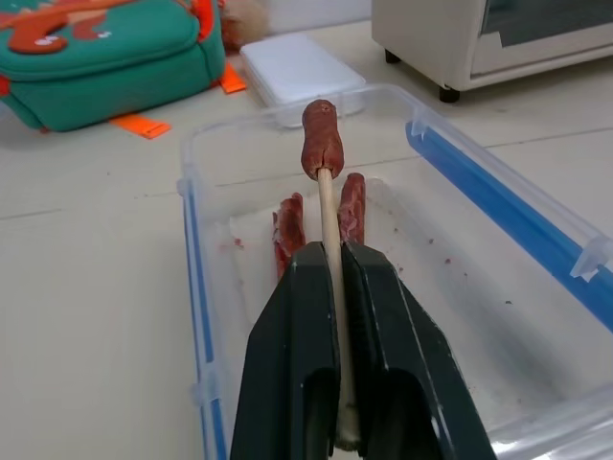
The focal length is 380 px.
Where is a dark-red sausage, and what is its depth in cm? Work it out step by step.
Location: (320, 139)
Edge pixels: (304, 140), (341, 140)
Size in pixels = 341 - 304 = 37 px
Actual size ≈ 1.3 cm
Distance from the camera = focal length * actual size / size in pixels = 380 * 1.3 / 37 = 13.4 cm
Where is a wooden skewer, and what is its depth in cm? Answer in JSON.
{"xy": [330, 224], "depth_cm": 10.1}
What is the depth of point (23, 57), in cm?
35.4
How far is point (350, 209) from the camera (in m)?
0.202
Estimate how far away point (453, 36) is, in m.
0.275
